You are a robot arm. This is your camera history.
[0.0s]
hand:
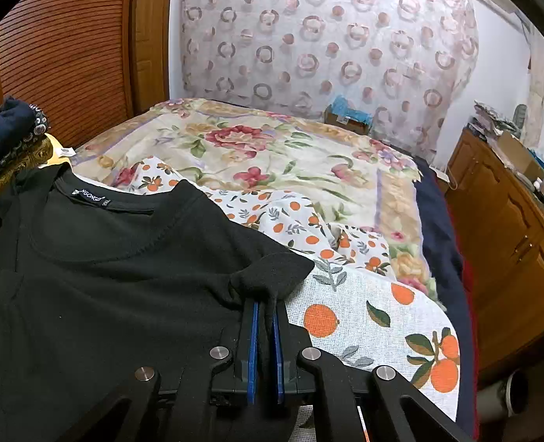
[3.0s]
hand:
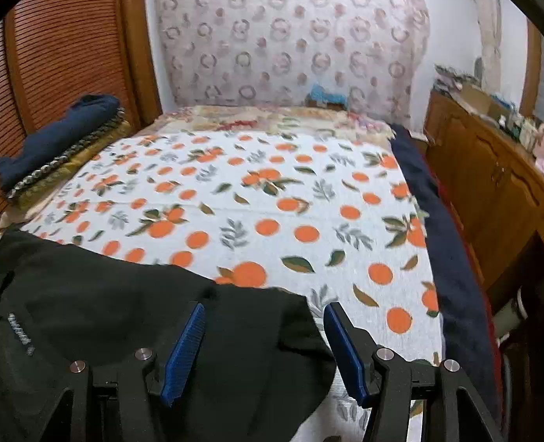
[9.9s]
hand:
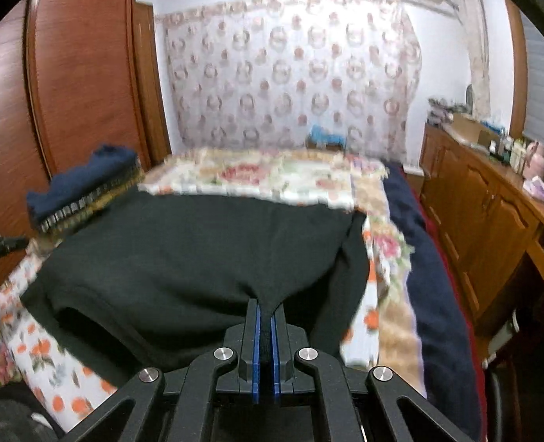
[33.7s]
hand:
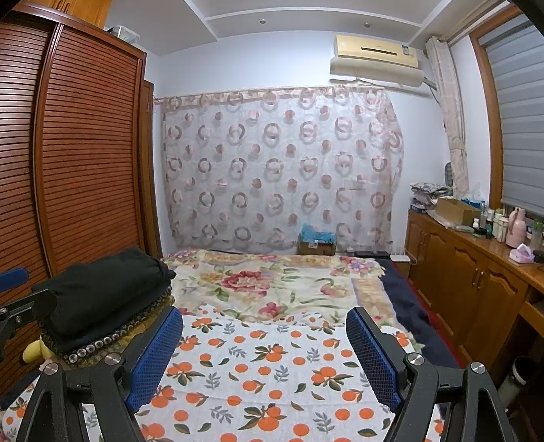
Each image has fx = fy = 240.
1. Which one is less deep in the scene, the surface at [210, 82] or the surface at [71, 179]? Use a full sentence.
Looking at the surface at [210, 82] and the surface at [71, 179], the camera sits closer to the surface at [71, 179].
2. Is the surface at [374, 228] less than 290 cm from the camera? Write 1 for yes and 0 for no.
1
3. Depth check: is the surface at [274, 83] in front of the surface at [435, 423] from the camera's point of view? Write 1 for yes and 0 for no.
0
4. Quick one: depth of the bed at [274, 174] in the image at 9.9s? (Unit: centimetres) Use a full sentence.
The depth of the bed at [274, 174] in the image at 9.9s is 129.3 cm.
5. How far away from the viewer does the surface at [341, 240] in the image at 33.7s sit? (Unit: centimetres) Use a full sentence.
Looking through the camera, the surface at [341, 240] in the image at 33.7s is about 222.3 cm away.
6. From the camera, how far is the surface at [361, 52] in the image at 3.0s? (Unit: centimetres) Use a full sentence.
From where the picture was taken, the surface at [361, 52] in the image at 3.0s is about 157.7 cm away.
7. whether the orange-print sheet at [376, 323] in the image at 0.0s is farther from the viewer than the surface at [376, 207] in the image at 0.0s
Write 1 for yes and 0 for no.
0
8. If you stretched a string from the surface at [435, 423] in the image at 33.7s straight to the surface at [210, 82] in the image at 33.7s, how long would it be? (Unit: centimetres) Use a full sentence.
distance from the surface at [435, 423] in the image at 33.7s to the surface at [210, 82] in the image at 33.7s is roughly 260.2 cm
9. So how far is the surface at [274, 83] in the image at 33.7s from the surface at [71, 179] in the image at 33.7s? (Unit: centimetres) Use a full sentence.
The surface at [274, 83] in the image at 33.7s and the surface at [71, 179] in the image at 33.7s are 181.8 cm apart.
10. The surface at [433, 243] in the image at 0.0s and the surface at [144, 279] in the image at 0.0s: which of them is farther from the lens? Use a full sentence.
Between the surface at [433, 243] in the image at 0.0s and the surface at [144, 279] in the image at 0.0s, the object deeper in the scene is the surface at [433, 243] in the image at 0.0s.
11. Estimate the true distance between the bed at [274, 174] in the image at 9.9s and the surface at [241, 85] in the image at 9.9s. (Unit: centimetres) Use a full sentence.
The bed at [274, 174] in the image at 9.9s and the surface at [241, 85] in the image at 9.9s sit about 125.7 cm from each other.
